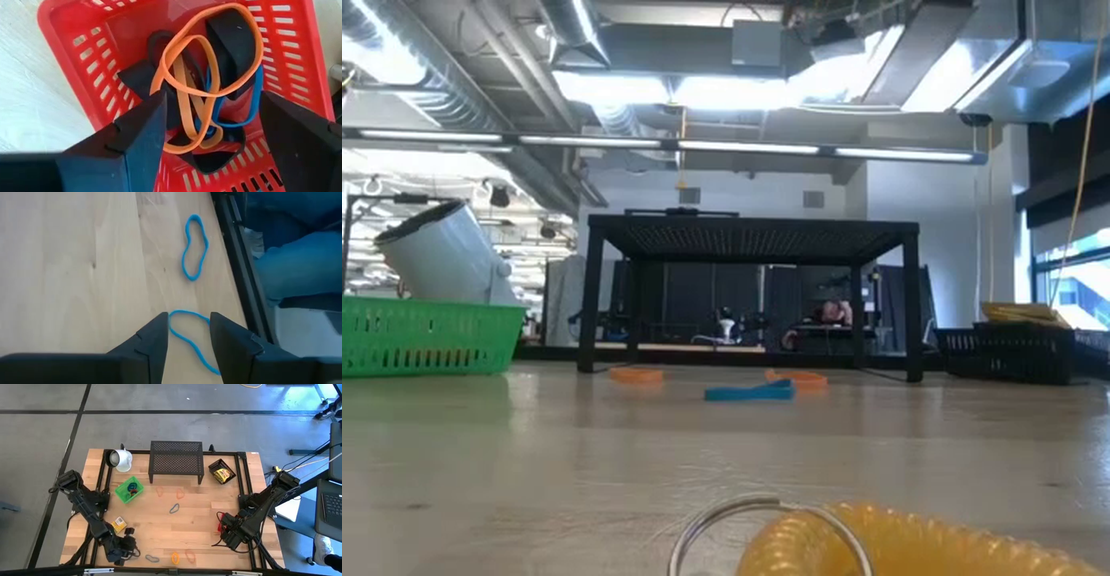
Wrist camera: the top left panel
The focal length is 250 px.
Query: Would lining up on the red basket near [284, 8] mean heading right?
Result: yep
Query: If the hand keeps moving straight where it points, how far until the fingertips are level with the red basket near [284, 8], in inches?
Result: 1.3 in
